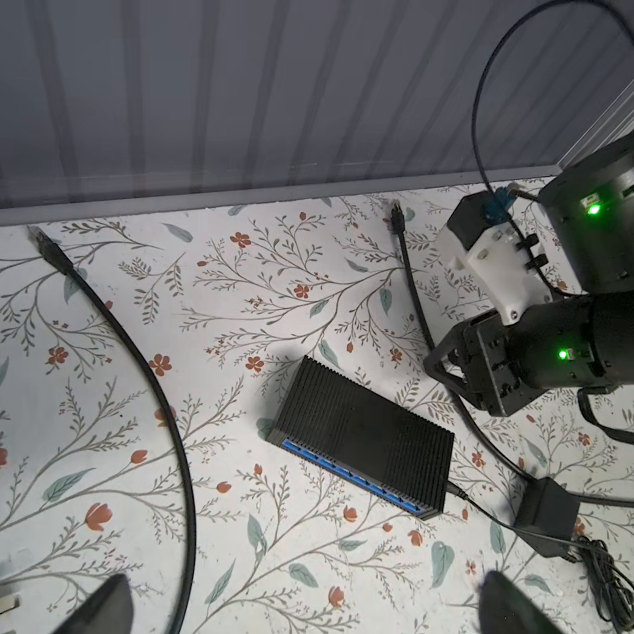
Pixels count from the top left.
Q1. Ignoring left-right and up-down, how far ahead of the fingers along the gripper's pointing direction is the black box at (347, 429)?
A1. 0.196 metres

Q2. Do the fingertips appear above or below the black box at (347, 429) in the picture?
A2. below

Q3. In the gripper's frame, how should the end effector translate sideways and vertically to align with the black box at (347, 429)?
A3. right by 0.035 metres / down by 0.095 metres

